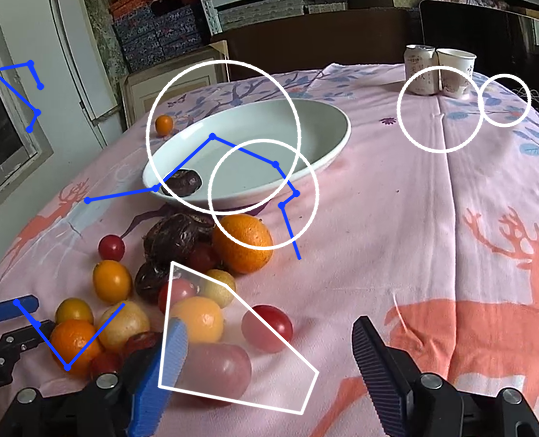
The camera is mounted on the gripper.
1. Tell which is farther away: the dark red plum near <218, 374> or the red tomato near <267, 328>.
the red tomato
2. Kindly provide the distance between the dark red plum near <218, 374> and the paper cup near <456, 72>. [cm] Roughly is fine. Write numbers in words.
fifty-four centimetres
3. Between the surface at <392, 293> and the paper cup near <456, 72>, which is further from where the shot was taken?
the paper cup near <456, 72>
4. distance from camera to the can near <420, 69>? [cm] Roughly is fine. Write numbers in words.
forty-three centimetres
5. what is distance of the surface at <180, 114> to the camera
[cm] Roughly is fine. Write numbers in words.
sixty-three centimetres
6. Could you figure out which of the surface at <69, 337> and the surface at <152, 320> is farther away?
the surface at <152, 320>
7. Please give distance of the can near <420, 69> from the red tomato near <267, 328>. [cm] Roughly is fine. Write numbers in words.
fifty centimetres
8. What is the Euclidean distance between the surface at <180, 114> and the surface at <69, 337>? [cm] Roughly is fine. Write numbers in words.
fifty-seven centimetres
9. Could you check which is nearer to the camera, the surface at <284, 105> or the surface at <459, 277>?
the surface at <459, 277>
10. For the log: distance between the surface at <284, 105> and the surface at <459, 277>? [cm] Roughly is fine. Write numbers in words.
thirty-four centimetres
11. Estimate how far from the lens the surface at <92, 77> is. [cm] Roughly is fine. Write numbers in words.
one hundred twenty-seven centimetres
